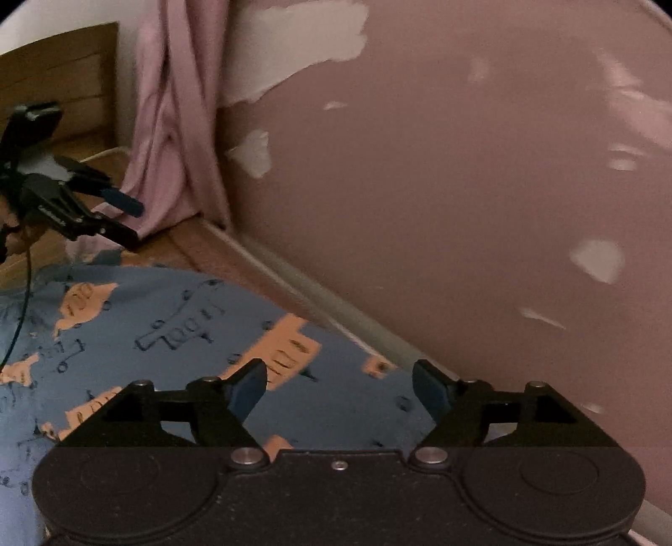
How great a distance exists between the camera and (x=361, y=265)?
0.256 metres

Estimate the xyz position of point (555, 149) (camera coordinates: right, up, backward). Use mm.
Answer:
(110, 72, -121)

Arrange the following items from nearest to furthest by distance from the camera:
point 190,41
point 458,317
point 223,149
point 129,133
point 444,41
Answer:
1. point 444,41
2. point 458,317
3. point 190,41
4. point 223,149
5. point 129,133

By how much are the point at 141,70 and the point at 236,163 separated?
193 millimetres

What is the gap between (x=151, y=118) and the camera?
28.3cm

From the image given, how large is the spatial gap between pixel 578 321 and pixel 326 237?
212 mm

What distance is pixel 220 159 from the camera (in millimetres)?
378

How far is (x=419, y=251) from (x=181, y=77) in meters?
0.319

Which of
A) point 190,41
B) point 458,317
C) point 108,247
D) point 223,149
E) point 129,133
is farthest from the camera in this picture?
point 129,133

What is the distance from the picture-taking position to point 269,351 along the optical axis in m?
0.222

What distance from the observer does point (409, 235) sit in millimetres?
212

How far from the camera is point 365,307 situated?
26.9 centimetres

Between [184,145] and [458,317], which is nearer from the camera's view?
[458,317]

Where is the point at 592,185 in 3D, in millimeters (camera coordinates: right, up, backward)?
(126, 52, -113)

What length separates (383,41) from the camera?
0.164 metres

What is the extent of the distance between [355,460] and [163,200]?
378 millimetres

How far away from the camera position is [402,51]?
158 millimetres

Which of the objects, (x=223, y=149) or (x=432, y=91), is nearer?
(x=432, y=91)

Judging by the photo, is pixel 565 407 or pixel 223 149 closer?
pixel 565 407

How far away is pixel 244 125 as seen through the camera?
31.7 cm

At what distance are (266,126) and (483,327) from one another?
0.911 feet

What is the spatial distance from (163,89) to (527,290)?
1.375 ft

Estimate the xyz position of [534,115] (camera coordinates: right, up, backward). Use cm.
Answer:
(10.0, 9.1, -12.2)
